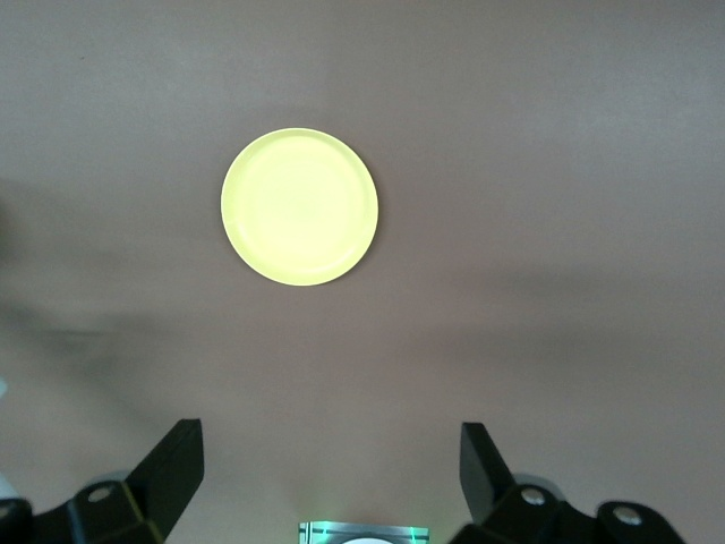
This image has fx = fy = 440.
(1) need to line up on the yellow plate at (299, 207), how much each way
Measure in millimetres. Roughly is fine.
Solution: 65 mm to the left and 96 mm up, roughly.
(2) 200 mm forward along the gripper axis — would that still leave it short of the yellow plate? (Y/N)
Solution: Y
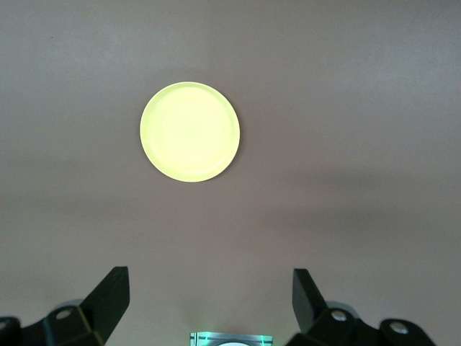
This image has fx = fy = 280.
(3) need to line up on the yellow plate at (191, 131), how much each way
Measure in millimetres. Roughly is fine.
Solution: 64 mm to the left and 97 mm up, roughly.
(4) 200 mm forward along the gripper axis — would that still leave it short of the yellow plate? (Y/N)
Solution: Y
